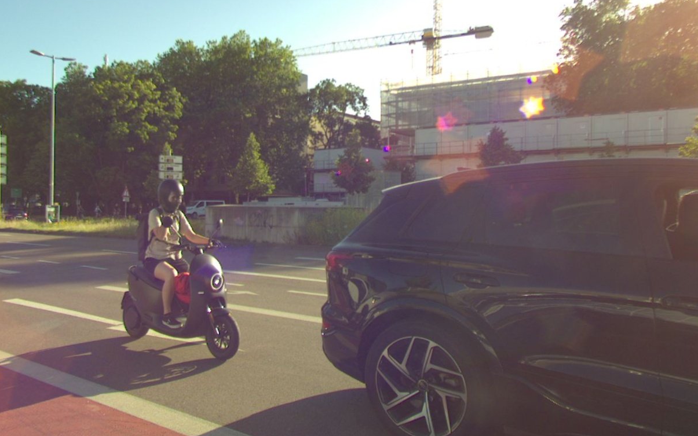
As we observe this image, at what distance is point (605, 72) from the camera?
54045mm

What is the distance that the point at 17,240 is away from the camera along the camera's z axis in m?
21.4

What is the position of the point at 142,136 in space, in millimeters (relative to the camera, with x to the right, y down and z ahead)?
(-21820, -8318, 58412)

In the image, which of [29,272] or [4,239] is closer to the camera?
[29,272]

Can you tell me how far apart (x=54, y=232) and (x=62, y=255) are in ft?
32.5

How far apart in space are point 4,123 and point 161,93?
70.4 ft

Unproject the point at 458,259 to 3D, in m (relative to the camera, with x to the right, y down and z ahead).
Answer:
(0.58, 0.21, 3.26)

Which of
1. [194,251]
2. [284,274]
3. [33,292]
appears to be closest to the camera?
[194,251]

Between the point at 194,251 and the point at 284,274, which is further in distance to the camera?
the point at 284,274

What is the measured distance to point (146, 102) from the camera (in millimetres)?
60915

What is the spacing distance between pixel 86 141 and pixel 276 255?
190 ft

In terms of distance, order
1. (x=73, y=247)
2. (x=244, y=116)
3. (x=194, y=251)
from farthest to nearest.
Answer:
(x=244, y=116), (x=73, y=247), (x=194, y=251)

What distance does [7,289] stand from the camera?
928 centimetres

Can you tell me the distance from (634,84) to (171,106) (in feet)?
154

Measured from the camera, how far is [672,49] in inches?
1995

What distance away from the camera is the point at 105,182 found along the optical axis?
56.8 metres

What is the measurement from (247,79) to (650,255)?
77431 millimetres

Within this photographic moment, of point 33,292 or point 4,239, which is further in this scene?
point 4,239

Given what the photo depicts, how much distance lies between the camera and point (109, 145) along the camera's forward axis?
60.2 metres

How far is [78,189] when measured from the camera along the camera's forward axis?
63769 mm

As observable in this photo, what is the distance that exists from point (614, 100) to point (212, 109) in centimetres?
4818

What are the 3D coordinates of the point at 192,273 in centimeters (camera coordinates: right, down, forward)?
(-160, 55, 576)

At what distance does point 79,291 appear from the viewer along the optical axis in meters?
9.12
